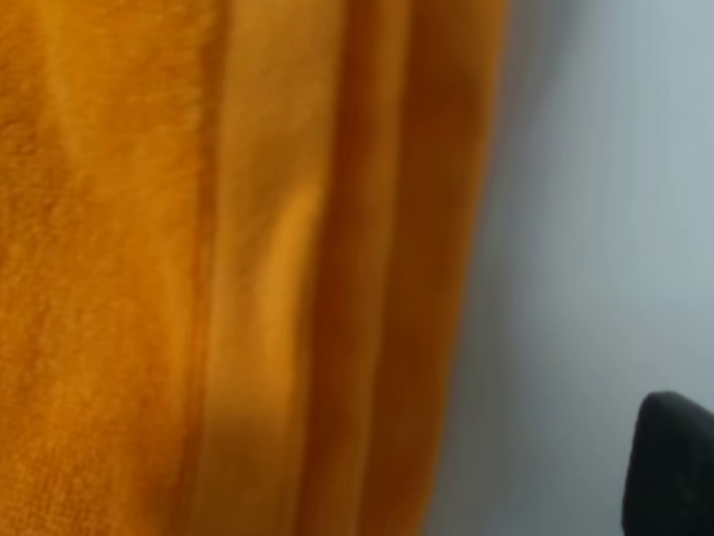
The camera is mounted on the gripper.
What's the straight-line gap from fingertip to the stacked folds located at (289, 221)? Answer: 2.9 centimetres
